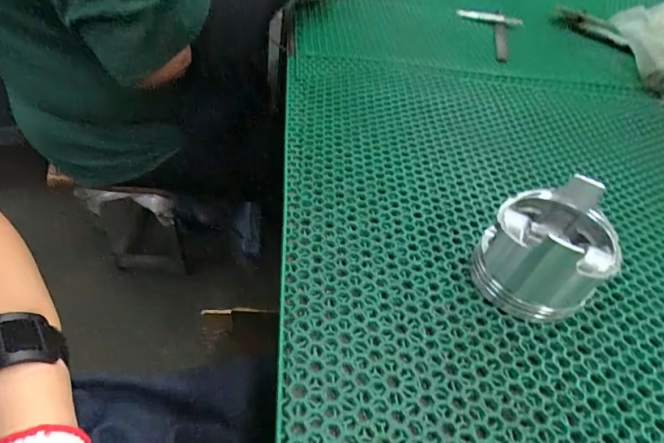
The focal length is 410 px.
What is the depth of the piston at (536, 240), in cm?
31.4
